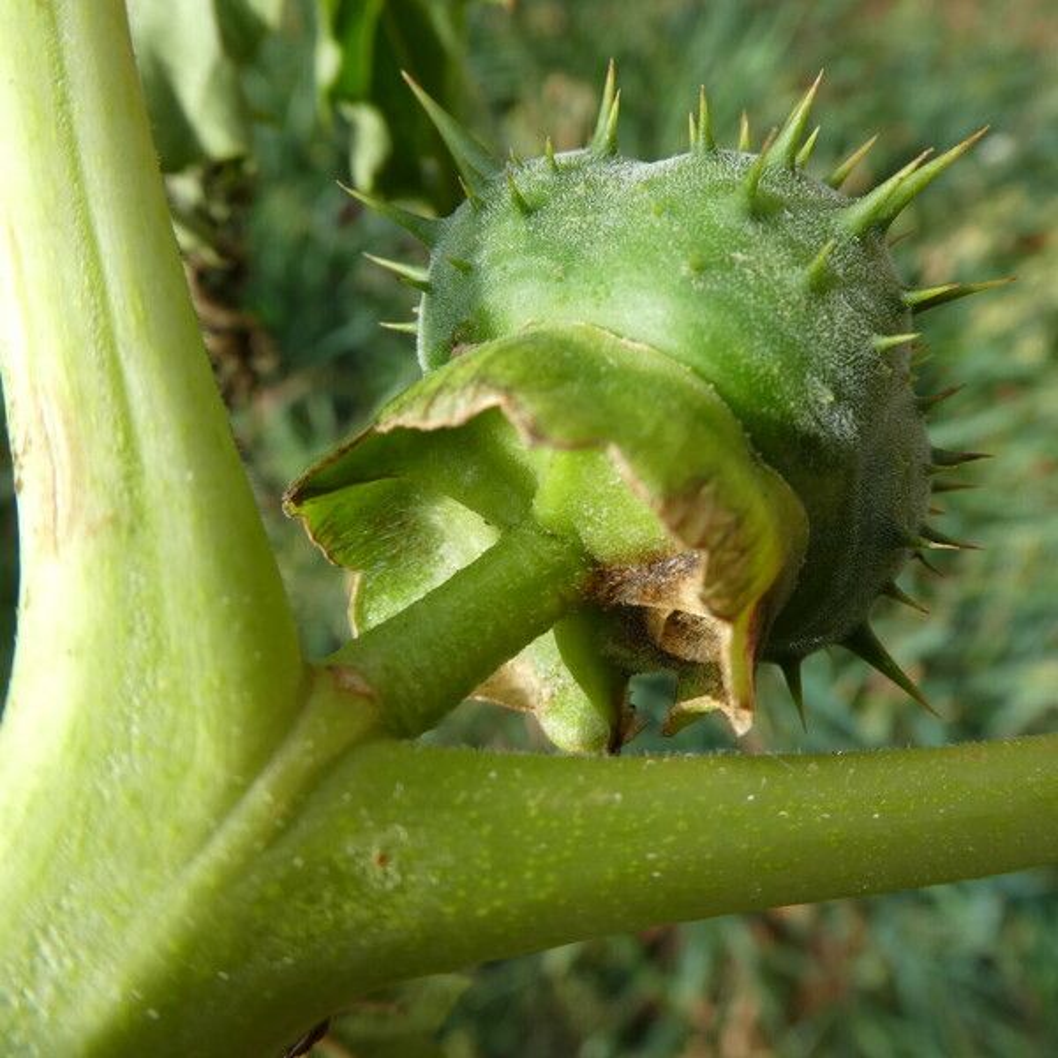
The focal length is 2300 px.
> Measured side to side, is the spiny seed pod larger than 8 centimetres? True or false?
False.
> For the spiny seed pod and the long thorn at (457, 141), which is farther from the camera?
The long thorn.
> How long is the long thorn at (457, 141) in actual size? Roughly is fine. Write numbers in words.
One centimetre.
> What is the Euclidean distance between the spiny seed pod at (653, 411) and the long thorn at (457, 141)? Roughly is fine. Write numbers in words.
Four centimetres.
